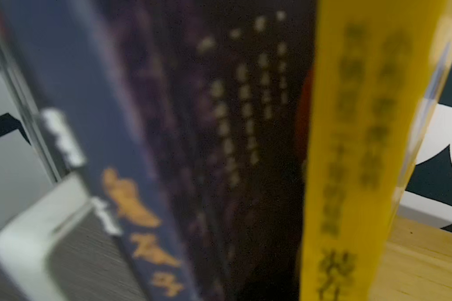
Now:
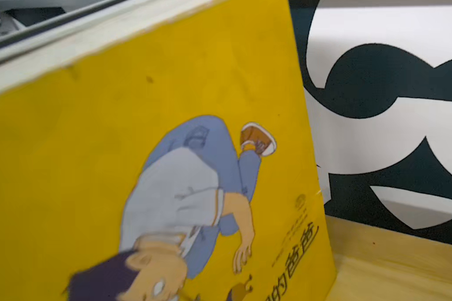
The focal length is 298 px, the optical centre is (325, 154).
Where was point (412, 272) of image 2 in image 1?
[450, 261]
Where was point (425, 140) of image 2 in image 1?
[447, 148]
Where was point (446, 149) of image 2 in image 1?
out of view
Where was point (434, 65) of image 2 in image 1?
out of view
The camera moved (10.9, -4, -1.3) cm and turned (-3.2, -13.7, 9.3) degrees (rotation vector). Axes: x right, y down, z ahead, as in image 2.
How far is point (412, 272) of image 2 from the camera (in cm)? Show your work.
In image 1: (450, 261)
Lens distortion: small, but non-square pixels can throw off triangulation
Depth ≈ 24.3 cm
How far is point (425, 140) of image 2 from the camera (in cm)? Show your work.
In image 1: (447, 148)
Lens distortion: small
Without the rotation = (447, 148) rotated by (3.2, 13.7, -9.3) degrees = (537, 100)
Shift in x = 537 − 425 = 112 px
Pixels from centre = 537 − 325 = 212 px
Depth = (focal length × move right − pixels from centre × move ahead) ÷ shift = (298 × 10.9 − 212 × (-1.3)) ÷ 112 = (3248.2 − (-275.6)) ÷ 112 = 3523.8 ÷ 112 = 31.5 cm
